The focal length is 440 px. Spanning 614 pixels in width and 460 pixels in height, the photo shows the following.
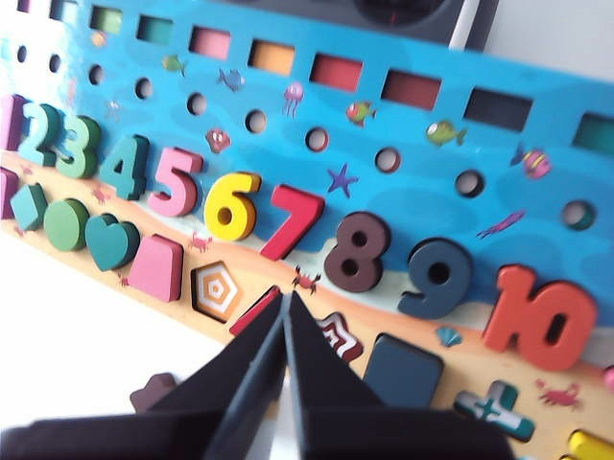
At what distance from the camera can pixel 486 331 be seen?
22.1cm

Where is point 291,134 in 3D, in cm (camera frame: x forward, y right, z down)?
(25.7, -1.3, -5.5)

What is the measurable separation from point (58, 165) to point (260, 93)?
0.162 meters

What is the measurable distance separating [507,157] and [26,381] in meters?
0.376

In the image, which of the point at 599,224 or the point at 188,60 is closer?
the point at 599,224

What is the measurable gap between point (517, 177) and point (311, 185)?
110 millimetres

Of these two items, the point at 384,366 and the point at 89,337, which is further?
the point at 89,337

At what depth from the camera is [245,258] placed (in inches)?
10.89

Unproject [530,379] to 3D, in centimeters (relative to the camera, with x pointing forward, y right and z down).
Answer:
(22.3, 11.1, 7.7)

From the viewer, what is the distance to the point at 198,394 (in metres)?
0.070

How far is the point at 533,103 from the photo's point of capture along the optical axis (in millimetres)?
212

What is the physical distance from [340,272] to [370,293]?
0.072ft

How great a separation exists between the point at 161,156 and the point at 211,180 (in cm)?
3.6

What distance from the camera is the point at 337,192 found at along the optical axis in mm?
251

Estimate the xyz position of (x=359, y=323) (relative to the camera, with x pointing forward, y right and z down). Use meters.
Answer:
(0.253, 0.027, 0.055)

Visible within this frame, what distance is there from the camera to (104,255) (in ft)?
0.995

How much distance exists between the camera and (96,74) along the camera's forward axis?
0.972 feet

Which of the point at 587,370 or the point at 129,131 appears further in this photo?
the point at 129,131

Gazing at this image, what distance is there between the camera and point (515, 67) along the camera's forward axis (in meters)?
0.213

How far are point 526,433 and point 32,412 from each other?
1.143ft

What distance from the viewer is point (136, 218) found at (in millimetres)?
303
